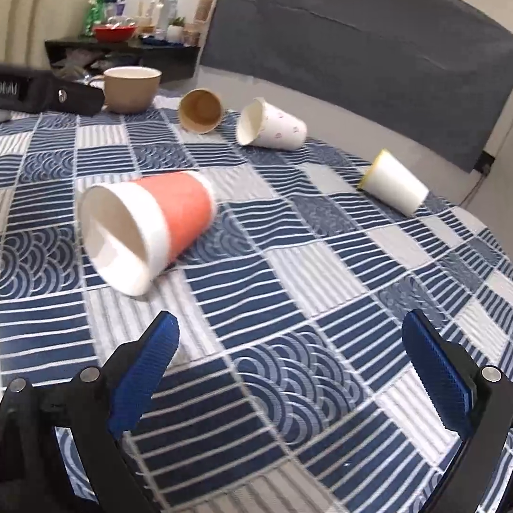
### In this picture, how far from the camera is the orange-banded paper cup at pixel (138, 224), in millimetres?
I'd estimate 143mm.

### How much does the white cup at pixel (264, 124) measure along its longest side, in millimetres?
I'd say 106mm.

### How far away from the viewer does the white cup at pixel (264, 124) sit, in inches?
Depth: 15.0in.

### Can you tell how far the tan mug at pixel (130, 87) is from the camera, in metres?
The tan mug at pixel (130, 87) sits about 0.363m away.

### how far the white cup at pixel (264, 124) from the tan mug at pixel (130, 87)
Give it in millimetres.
About 223mm apart.

